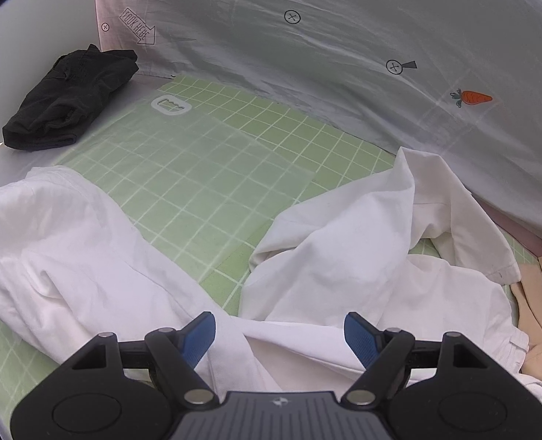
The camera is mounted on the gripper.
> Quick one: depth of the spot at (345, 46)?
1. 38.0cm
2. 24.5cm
1
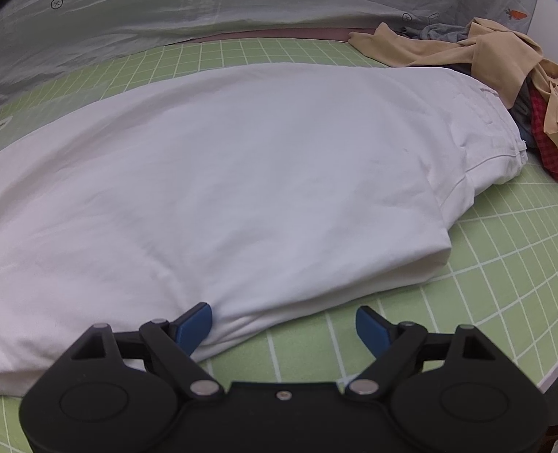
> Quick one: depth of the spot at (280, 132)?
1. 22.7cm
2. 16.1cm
1
